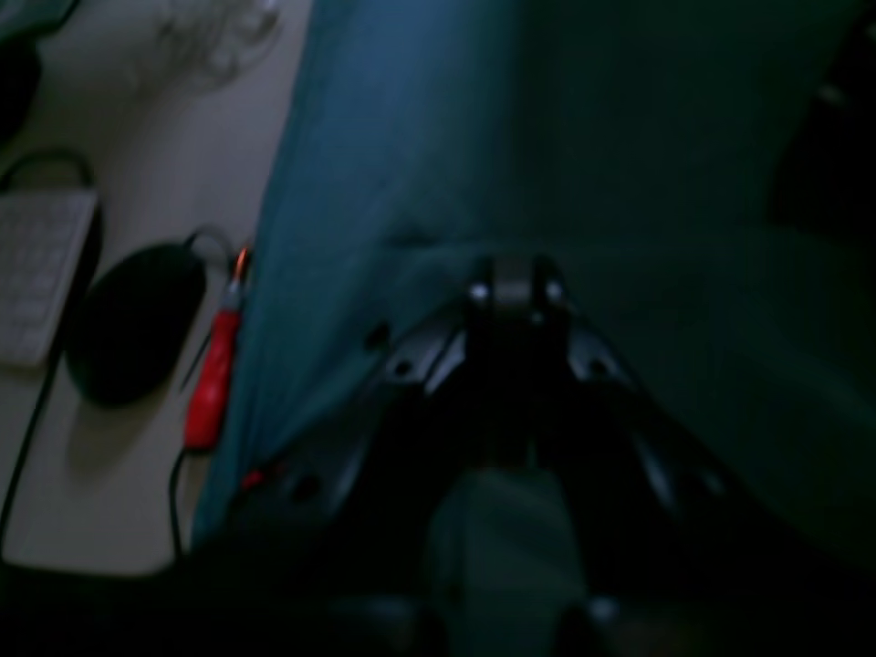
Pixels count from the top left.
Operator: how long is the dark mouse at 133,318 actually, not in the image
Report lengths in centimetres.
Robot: around 10.9 centimetres
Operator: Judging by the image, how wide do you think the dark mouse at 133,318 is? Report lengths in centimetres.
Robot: Around 6.6 centimetres, I'd say.
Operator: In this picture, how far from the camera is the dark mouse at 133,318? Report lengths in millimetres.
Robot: The camera is 304 millimetres from the dark mouse at 133,318.
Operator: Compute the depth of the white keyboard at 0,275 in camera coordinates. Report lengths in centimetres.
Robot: Estimated at 35.7 centimetres.
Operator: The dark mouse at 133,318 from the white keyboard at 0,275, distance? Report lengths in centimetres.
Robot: That's roughly 15.5 centimetres.
